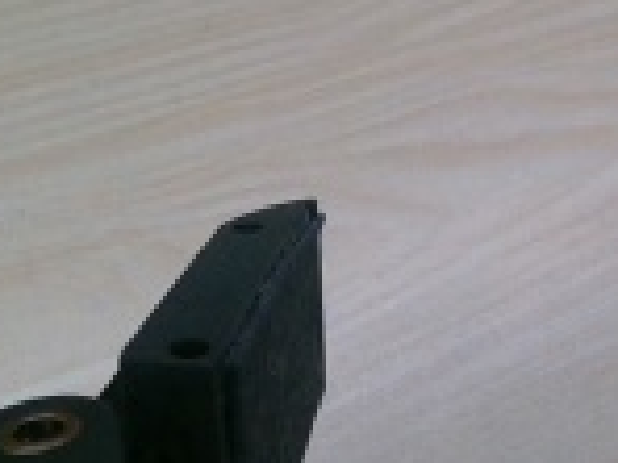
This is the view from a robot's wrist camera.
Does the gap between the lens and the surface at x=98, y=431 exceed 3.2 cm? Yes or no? Yes
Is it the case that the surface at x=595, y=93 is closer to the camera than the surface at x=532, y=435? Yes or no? No
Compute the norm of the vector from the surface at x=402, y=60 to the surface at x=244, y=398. 18.0 cm
